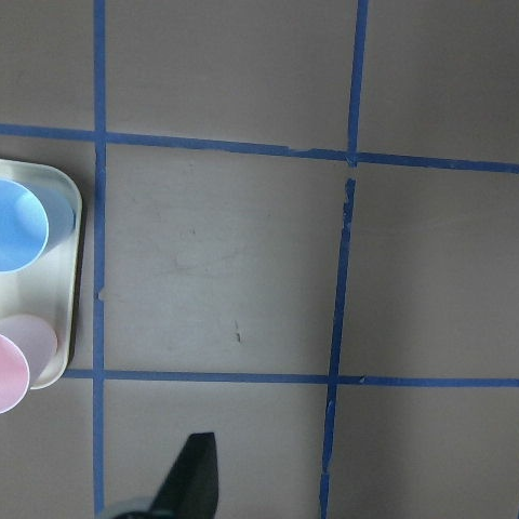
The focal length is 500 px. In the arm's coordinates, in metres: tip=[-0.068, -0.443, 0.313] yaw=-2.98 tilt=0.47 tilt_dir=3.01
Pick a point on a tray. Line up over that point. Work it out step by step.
Tray: pixel (42, 289)
Spot straight below the gripper: (183, 247)
Gap right in the picture ≈ -0.118 m
Gap up in the picture ≈ -0.027 m
Picture right, in the arm's axes = (cos(yaw), sin(yaw)) = (cos(-2.98), sin(-2.98)) = (-0.987, -0.161)
Picture up, in the arm's axes = (-sin(yaw), cos(yaw)) = (0.161, -0.987)
Move = gap right * picture right + gap up * picture up = -0.118 * (-0.987, -0.161) + (-0.027) * (0.161, -0.987) = (0.112, 0.046) m
Target = tip + move = (-0.068, -0.443) + (0.112, 0.046) = (0.044, -0.397) m
Length of the move = sqrt(0.112^2 + 0.046^2) = 0.121 m
Lined up before the move (within 0.02 m)? 0.121 >= 0.02, so no
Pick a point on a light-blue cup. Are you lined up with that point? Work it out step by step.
Light-blue cup: pixel (26, 218)
Spot straight below the gripper: (183, 247)
Gap right in the picture ≈ -0.122 m
Gap up in the picture ≈ 0.032 m
Picture right, in the arm's axes = (cos(yaw), sin(yaw)) = (cos(-2.98), sin(-2.98)) = (-0.987, -0.161)
Picture up, in the arm's axes = (-sin(yaw), cos(yaw)) = (0.161, -0.987)
Move = gap right * picture right + gap up * picture up = -0.122 * (-0.987, -0.161) + 0.032 * (0.161, -0.987) = (0.126, -0.012) m
Target = tip + move = (-0.068, -0.443) + (0.126, -0.012) = (0.058, -0.455) m
Length of the move = sqrt(0.126^2 + (-0.012)^2) = 0.127 m
Lined up (within 0.02 m)? 0.127 >= 0.02, so no
